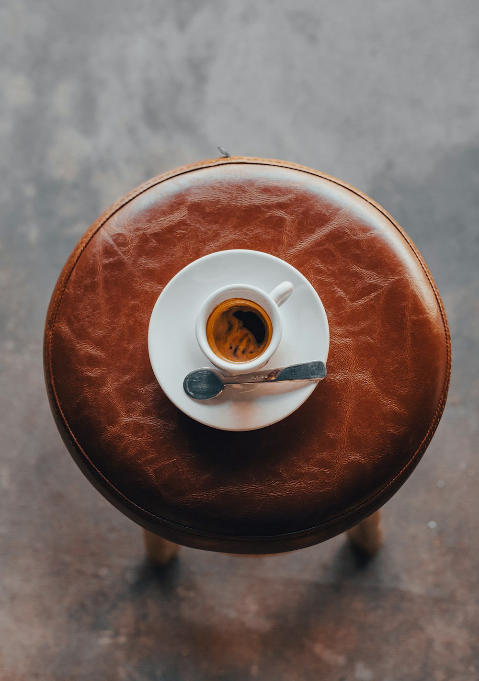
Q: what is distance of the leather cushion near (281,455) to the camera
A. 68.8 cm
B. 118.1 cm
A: A
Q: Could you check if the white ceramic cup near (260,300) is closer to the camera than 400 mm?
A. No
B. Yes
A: A
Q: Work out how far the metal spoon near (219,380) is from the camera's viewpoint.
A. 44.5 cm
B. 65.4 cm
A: B
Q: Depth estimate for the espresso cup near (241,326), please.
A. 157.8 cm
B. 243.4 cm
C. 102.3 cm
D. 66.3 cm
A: D
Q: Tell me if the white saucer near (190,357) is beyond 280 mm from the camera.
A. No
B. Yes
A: B
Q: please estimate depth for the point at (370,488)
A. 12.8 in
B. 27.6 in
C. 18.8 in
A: B
